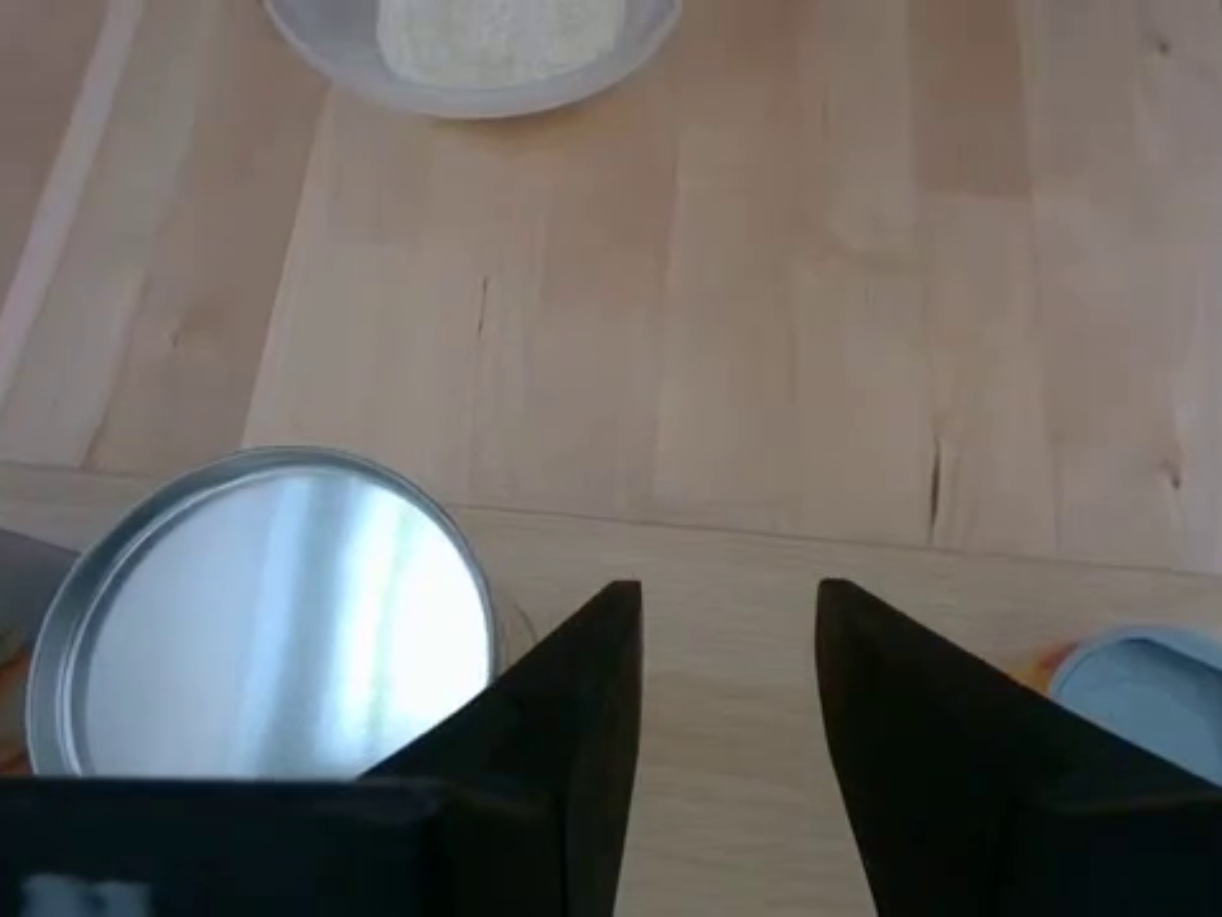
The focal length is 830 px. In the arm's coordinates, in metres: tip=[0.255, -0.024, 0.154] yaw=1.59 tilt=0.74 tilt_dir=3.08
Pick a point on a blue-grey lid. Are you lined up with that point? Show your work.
Blue-grey lid: at (1146, 678)
Going straight down, the gripper lands at: (655, 709)
Error right in the picture ≈ 0.118 m
Error up in the picture ≈ 0.004 m
Picture right, in the arm's axes = (cos(yaw), sin(yaw)) = (cos(1.59), sin(1.59)) = (-0.019, 1.000)
Picture up, in the arm's axes = (-sin(yaw), cos(yaw)) = (-1.000, -0.019)
Move = error right × picture right + error up × picture up = 0.118 × (-0.019, 1.000) + 0.004 × (-1.000, -0.019) = (-0.006, 0.118) m
Target = tip + move = (0.255, -0.024) + (-0.006, 0.118) = (0.249, 0.094) m
Distance to move = √((-0.006)² + 0.118²) = 0.118 m
Lined up (within 0.02 m)? 0.118 ≥ 0.02, so no
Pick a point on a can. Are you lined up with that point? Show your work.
Can: at (276, 632)
Going straight down, the gripper lands at: (655, 709)
Error right in the picture ≈ -0.065 m
Error up in the picture ≈ 0.000 m
Picture right, in the arm's axes = (cos(yaw), sin(yaw)) = (cos(1.59), sin(1.59)) = (-0.019, 1.000)
Picture up, in the arm's axes = (-sin(yaw), cos(yaw)) = (-1.000, -0.019)
Move = error right × picture right + error up × picture up = -0.065 × (-0.019, 1.000) + 0.000 × (-1.000, -0.019) = (0.001, -0.065) m
Target = tip + move = (0.255, -0.024) + (0.001, -0.065) = (0.256, -0.089) m
Distance to move = √(0.001² + (-0.065)²) = 0.065 m
Lined up (within 0.02 m)? 0.065 ≥ 0.02, so no
